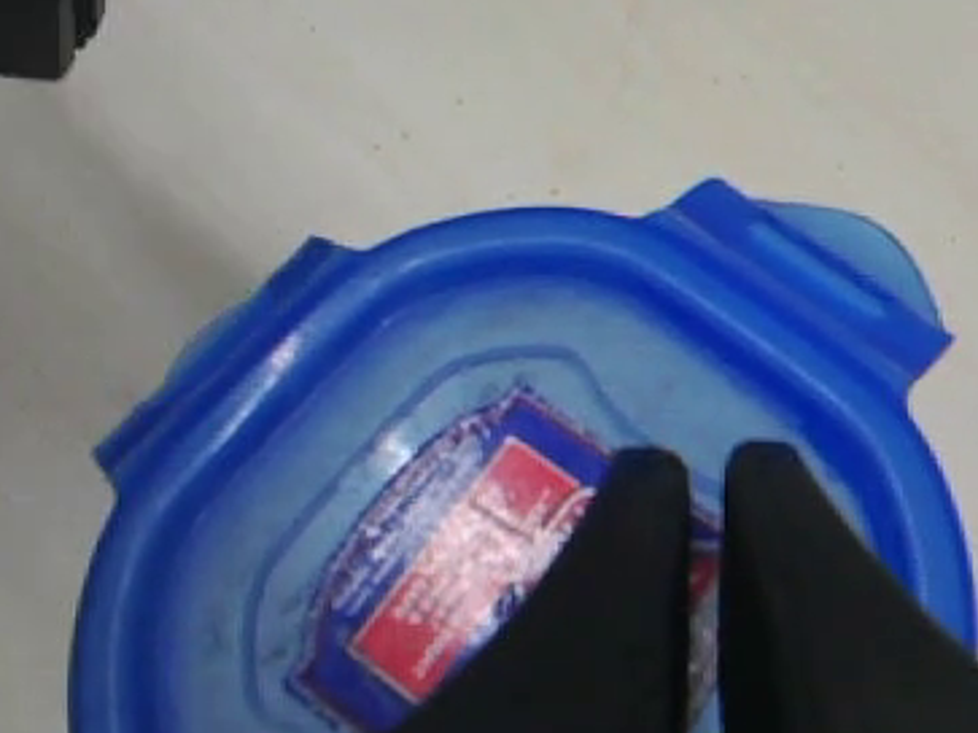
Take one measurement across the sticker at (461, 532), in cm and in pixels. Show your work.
Real size ≈ 3.4 cm
Endpoints: (323, 712), (553, 413)
Size in the image = √((553 - 323)² + (712 - 413)²) = 377 px
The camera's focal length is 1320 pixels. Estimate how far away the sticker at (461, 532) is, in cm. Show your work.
Distance = focal length × real size / size in the image = 1320 × 3.4 / 377 = 11.9 cm
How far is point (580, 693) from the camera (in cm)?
7.5
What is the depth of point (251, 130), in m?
0.35
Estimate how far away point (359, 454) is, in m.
0.13
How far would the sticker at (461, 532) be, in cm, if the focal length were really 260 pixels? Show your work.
Distance = focal length × real size / size in the image = 260 × 3.4 / 377 = 2.3 cm
